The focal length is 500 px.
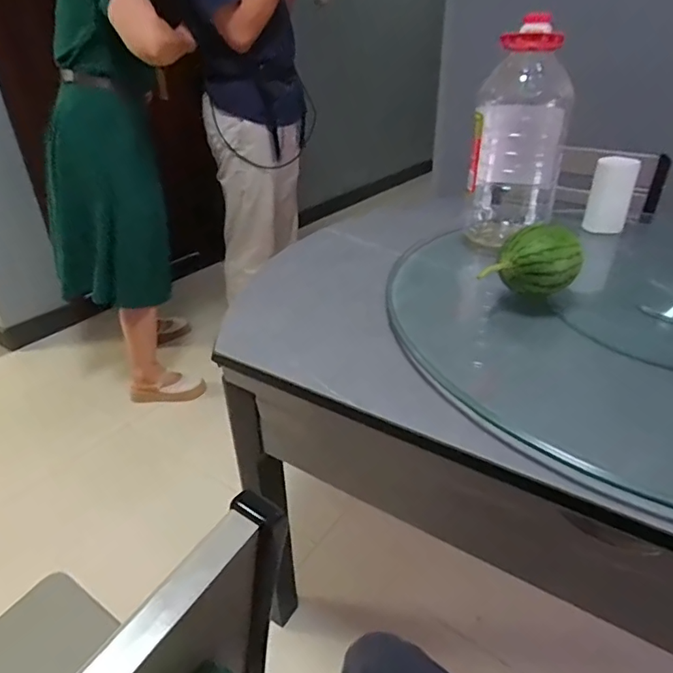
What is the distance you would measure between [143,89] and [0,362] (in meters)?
1.119

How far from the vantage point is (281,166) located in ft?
5.132

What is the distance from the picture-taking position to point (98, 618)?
71.0cm

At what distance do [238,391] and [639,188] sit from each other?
92.1 cm

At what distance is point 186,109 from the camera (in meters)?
1.446

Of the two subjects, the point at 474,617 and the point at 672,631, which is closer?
the point at 672,631

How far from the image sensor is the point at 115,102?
139.3 cm

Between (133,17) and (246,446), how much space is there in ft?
3.287

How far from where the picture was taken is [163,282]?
66.92 inches

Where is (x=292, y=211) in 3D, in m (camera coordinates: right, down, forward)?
(-0.155, -0.443, 1.795)

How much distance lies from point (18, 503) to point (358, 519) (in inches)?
38.46

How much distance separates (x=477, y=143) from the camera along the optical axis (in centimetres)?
88.0

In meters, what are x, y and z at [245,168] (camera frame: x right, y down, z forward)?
(-0.267, -0.494, 1.496)

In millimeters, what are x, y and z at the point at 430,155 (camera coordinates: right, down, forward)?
(362, -696, 1949)

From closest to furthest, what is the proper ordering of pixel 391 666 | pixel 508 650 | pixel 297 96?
pixel 391 666 < pixel 508 650 < pixel 297 96

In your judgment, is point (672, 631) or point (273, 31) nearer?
point (672, 631)

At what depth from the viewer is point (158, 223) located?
5.258 ft

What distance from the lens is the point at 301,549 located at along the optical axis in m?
1.135

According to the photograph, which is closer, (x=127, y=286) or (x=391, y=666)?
(x=391, y=666)

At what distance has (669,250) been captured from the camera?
3.484 feet

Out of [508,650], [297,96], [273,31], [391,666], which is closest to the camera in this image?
[391,666]

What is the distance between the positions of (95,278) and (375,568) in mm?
1107

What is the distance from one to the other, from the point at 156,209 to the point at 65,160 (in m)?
0.282
